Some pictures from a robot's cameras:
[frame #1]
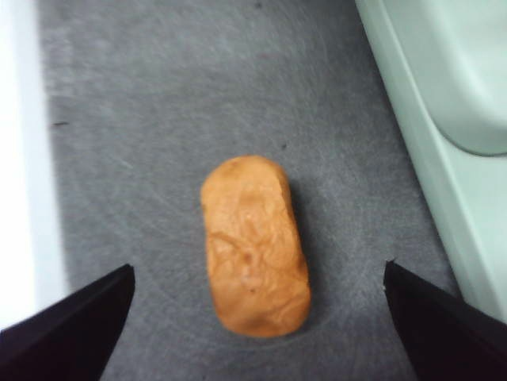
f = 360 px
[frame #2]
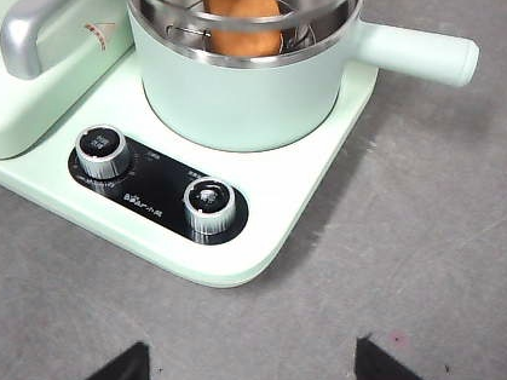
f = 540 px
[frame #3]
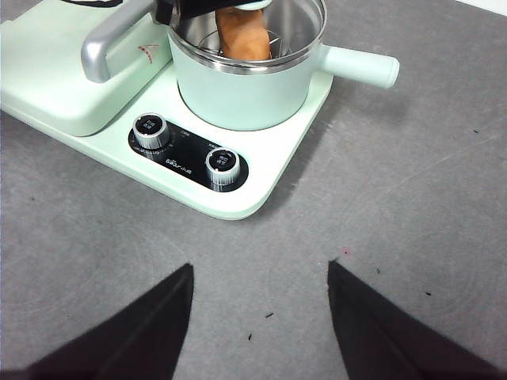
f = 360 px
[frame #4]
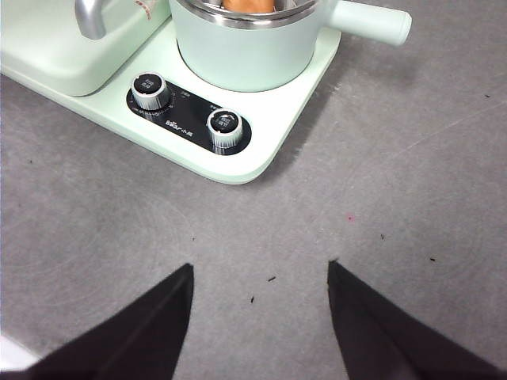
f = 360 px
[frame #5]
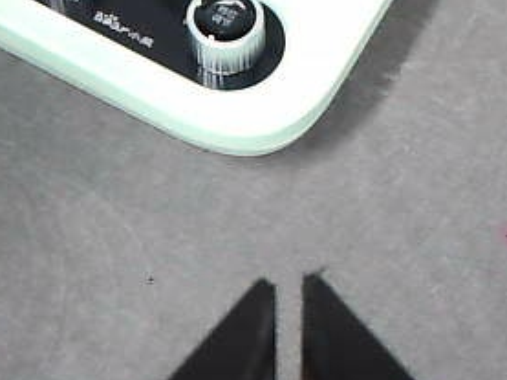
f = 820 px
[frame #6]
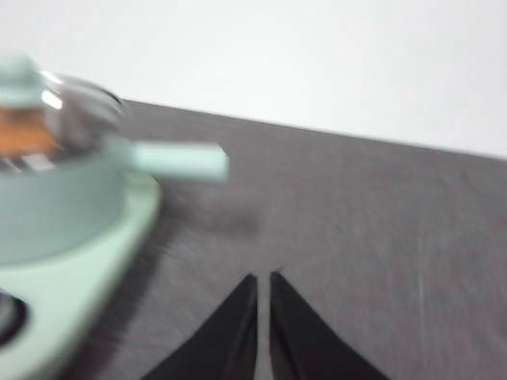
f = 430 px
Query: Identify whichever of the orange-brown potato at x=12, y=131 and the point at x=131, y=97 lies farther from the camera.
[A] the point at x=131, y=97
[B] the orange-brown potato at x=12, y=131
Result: A
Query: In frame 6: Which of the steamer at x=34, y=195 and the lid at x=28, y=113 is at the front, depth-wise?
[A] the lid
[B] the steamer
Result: B
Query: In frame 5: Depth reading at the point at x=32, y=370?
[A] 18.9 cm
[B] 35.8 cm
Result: B
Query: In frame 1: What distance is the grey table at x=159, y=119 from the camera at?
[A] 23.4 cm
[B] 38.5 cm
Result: A
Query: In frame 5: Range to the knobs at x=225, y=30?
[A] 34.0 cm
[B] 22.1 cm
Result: A
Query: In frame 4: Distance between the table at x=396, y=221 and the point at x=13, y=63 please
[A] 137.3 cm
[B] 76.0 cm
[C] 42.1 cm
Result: C
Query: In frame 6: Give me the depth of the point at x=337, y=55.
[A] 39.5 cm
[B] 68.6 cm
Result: B
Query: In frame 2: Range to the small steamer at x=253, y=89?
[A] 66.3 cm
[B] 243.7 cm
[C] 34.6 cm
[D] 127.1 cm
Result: C
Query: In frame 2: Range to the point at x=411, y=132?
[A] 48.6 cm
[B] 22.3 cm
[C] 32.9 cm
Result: A
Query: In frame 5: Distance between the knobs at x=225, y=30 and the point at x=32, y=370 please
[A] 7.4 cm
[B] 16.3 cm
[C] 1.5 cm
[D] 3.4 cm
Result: B
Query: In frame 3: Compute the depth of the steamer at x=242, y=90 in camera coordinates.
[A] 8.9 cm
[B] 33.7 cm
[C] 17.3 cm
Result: B
